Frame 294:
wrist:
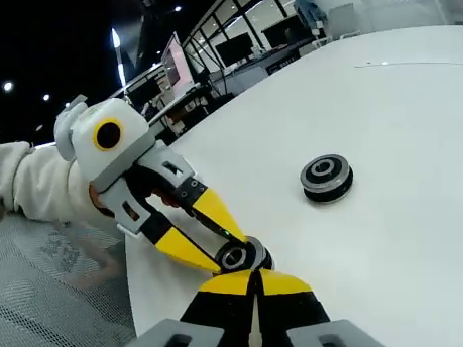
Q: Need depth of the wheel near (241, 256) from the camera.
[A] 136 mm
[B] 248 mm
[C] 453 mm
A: [A]
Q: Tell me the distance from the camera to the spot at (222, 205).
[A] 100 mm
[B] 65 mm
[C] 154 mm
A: [C]
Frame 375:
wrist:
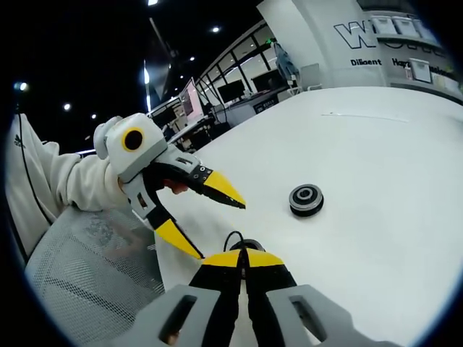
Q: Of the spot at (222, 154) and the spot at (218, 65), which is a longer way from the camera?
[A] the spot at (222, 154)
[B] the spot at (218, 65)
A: [B]
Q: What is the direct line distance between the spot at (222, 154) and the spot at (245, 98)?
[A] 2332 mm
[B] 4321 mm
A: [A]
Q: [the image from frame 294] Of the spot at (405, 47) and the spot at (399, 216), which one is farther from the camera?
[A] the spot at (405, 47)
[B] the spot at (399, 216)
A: [A]
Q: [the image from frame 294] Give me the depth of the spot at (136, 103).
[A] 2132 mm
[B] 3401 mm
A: [B]
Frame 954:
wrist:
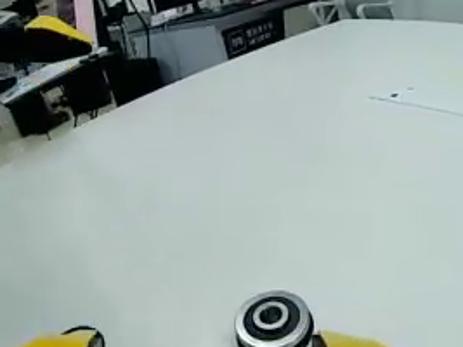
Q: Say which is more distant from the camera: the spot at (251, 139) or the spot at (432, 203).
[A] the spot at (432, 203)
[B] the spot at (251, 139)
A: [B]
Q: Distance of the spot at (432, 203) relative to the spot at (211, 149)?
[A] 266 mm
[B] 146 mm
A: [A]
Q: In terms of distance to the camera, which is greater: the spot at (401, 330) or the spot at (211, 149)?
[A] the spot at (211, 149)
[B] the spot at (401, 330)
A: [A]
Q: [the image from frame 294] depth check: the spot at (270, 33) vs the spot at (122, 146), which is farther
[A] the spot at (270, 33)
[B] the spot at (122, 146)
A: [A]
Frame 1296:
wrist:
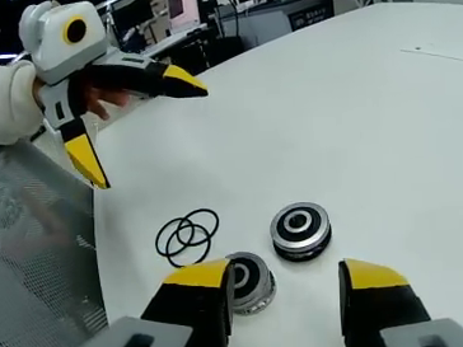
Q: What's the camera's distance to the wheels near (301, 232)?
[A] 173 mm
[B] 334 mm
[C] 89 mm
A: [A]
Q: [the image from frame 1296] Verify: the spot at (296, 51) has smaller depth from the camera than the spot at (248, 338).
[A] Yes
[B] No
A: [B]
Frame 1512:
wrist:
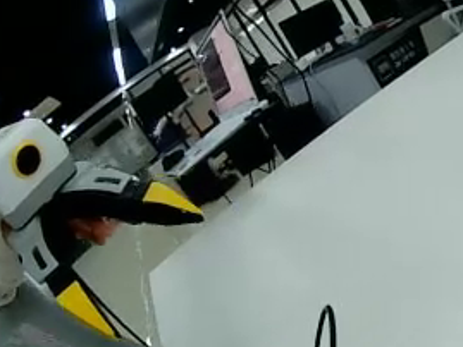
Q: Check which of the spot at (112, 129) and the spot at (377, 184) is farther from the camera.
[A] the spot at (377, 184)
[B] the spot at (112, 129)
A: [B]
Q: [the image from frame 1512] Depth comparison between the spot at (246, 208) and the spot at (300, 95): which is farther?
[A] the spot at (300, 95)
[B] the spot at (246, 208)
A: [A]
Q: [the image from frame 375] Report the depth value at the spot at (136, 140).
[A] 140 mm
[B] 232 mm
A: [A]
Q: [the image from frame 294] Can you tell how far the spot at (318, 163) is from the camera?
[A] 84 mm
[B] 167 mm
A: [B]
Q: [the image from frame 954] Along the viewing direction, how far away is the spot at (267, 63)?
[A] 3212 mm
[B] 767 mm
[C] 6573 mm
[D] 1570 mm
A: [B]
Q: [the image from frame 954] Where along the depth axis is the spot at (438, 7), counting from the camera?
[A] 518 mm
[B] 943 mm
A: [B]
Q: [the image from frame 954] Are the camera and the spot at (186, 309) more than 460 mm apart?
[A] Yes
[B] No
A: [B]
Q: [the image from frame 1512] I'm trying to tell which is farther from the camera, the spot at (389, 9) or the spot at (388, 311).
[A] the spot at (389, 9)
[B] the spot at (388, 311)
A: [A]
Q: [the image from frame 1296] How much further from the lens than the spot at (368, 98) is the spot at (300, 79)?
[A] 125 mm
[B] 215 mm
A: [A]
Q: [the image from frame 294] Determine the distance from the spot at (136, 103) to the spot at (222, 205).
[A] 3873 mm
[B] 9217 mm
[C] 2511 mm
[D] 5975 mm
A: [A]
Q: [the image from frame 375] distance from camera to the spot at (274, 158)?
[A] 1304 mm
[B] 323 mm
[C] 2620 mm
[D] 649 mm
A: [B]
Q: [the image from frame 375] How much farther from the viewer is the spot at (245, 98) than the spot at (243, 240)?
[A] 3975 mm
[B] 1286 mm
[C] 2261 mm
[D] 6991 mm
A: [C]
